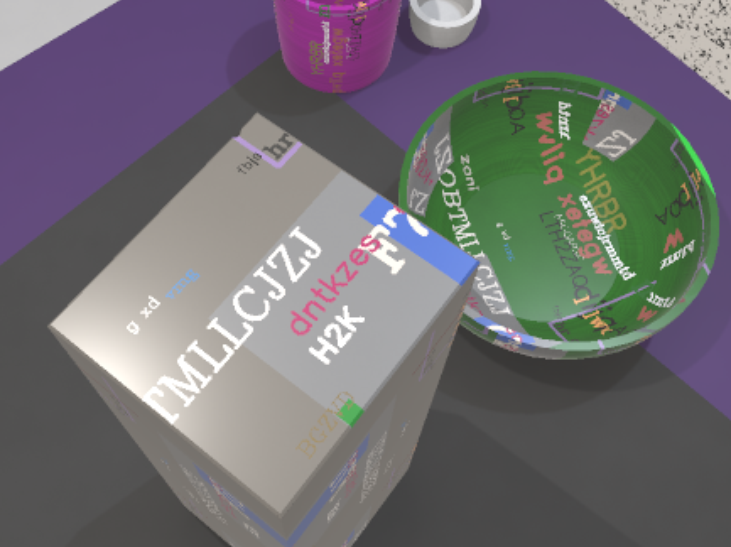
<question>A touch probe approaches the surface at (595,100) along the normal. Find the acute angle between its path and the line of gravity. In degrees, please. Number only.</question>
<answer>83</answer>
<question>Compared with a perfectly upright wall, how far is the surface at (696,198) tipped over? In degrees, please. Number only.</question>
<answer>7</answer>
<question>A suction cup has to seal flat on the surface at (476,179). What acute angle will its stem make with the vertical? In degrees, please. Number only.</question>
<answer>34</answer>
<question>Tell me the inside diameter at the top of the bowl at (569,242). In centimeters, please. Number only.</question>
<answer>15.8</answer>
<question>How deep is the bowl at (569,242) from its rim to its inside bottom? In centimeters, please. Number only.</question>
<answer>5.4</answer>
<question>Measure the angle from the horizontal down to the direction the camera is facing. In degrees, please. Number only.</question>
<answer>66</answer>
